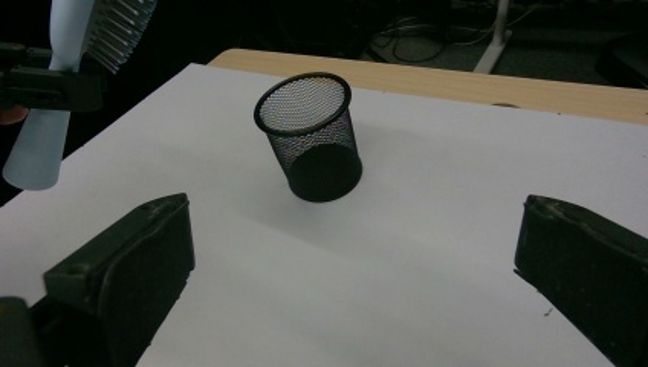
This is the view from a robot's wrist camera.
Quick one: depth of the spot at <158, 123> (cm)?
51.7 centimeters

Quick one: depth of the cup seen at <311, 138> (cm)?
27.9 centimeters

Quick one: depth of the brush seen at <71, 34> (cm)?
17.1 centimeters

